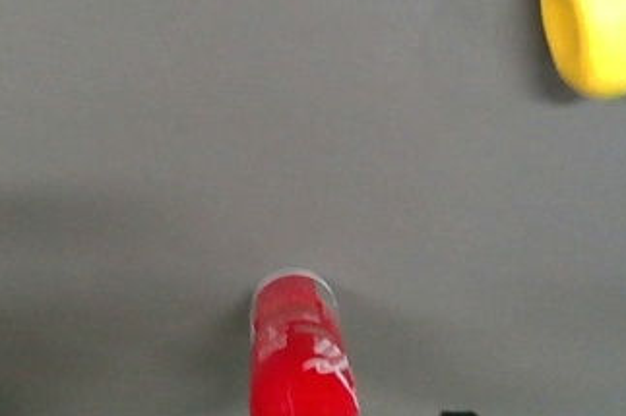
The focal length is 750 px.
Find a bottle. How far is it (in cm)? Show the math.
Pixel: (301, 387)
Edge pixels: (250, 412), (357, 412)
Span in the image = 357 - 250 = 107 px
True span: about 4.7 cm
Depth = focal length * true span / span in the image = 750 * 4.7 / 107 = 32.9 cm
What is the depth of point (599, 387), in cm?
47.9
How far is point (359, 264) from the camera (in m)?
0.45
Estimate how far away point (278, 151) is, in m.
0.43
